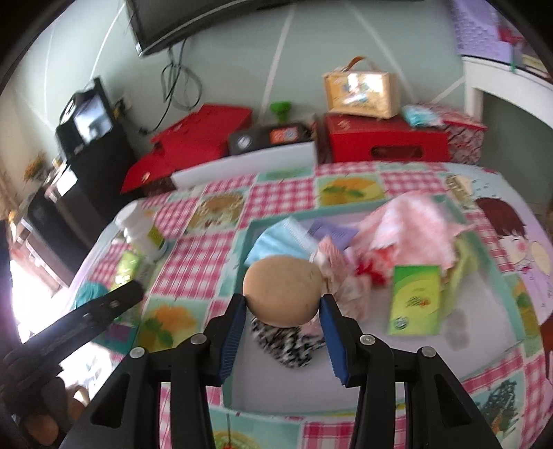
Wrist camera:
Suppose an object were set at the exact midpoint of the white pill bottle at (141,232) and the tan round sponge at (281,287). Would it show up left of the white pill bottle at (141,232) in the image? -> no
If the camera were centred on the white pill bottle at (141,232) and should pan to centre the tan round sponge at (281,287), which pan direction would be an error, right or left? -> left
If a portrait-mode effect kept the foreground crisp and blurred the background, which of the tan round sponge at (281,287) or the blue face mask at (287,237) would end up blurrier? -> the blue face mask
